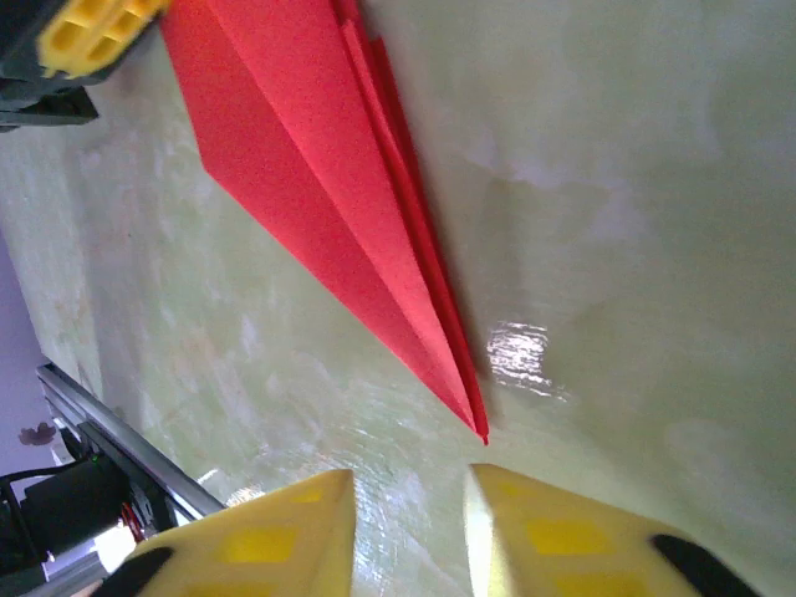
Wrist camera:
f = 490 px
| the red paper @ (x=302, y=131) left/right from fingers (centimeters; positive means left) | +2.8 |
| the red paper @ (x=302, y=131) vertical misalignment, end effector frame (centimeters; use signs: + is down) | -5.9 |
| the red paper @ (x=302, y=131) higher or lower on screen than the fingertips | higher |
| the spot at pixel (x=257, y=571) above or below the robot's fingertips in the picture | below |
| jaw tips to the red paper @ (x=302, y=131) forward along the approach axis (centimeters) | 6.7 |
